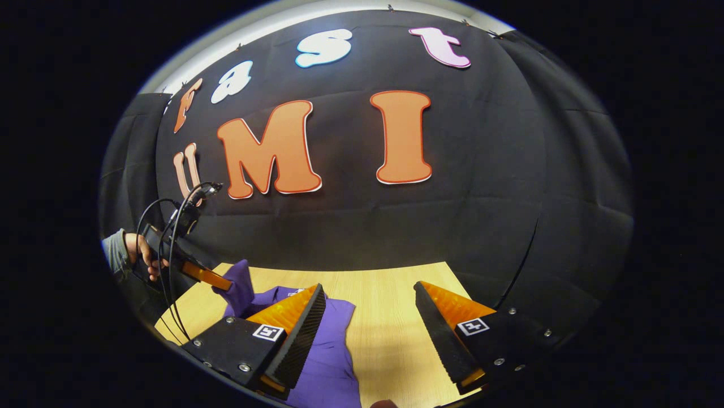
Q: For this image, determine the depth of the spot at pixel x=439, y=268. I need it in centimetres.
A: 62.9 cm
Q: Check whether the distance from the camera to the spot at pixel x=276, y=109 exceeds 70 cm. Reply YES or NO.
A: NO
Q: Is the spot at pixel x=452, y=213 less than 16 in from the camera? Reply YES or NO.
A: NO
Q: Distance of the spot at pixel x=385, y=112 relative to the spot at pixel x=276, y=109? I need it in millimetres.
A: 296 mm
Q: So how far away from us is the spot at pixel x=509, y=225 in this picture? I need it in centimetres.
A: 50.6 cm
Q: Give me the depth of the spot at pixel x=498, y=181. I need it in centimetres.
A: 46.9 cm
